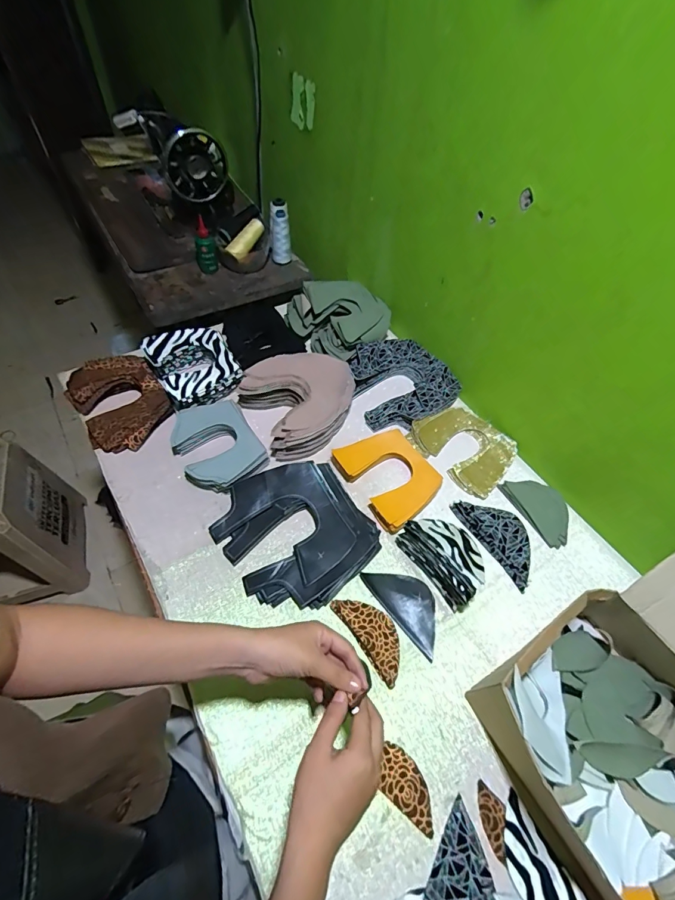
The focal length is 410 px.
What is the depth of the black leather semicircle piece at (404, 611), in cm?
55.2
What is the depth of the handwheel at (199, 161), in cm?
88.7
